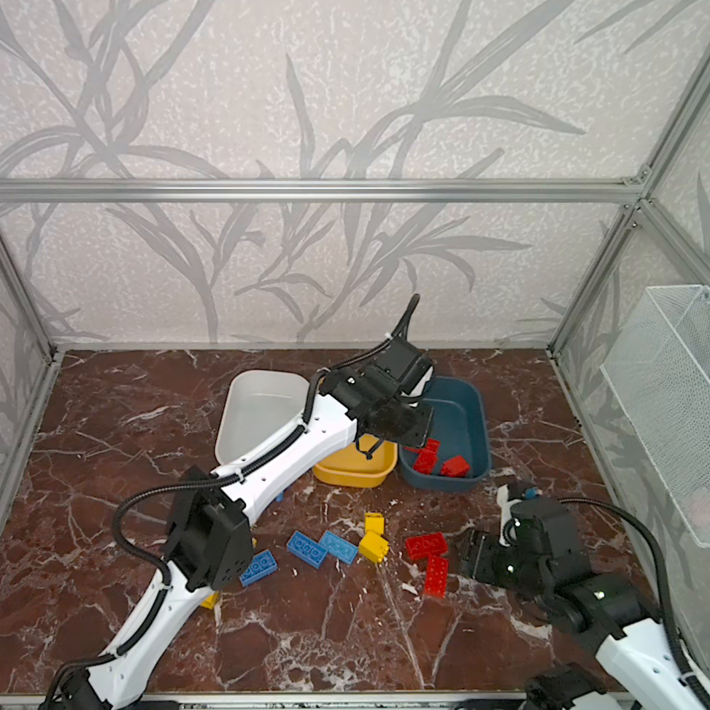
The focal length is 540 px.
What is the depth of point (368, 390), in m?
0.669
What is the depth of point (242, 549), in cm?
58.0
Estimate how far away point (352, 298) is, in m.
1.183
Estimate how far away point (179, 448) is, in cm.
105.5
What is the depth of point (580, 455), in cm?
105.3
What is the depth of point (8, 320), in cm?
112.6
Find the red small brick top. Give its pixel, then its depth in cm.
(457, 466), 98.8 cm
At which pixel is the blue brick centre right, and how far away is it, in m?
(331, 543), 0.930 m
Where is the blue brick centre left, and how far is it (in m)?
(304, 547), 0.907 m
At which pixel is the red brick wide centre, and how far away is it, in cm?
(434, 544), 91.0 cm
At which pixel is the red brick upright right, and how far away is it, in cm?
(438, 575), 87.4 cm
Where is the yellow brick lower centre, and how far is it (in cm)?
(373, 544), 90.3 cm
